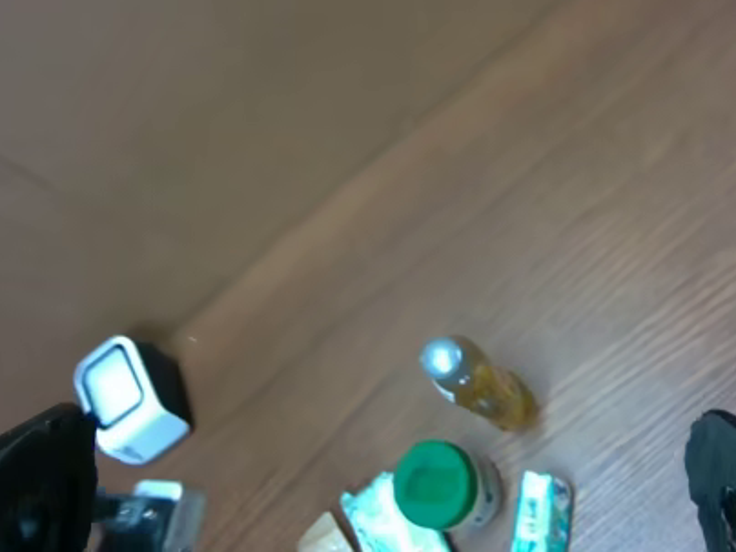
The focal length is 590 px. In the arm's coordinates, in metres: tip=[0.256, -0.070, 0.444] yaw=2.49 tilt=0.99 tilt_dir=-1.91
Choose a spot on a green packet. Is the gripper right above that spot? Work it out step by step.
Green packet: pixel (547, 494)
Where the gripper would land: (651, 519)
Offset right in the picture ≈ -0.069 m
Offset up in the picture ≈ 0.016 m
Picture right, in the arm's axes = (cos(yaw), sin(yaw)) = (cos(2.49), sin(2.49)) = (-0.795, 0.606)
Picture up, in the arm's axes = (-sin(yaw), cos(yaw)) = (-0.606, -0.795)
Move = offset right × picture right + offset up × picture up = -0.069 × (-0.795, 0.606) + 0.016 × (-0.606, -0.795) = (0.045, -0.055) m
Goal = tip + move = (0.256, -0.070) + (0.045, -0.055) = (0.301, -0.125) m
Length of the move = √(0.045² + (-0.055)²) = 0.071 m
Lined up (within 0.02 m)? 0.071 ≥ 0.02, so no
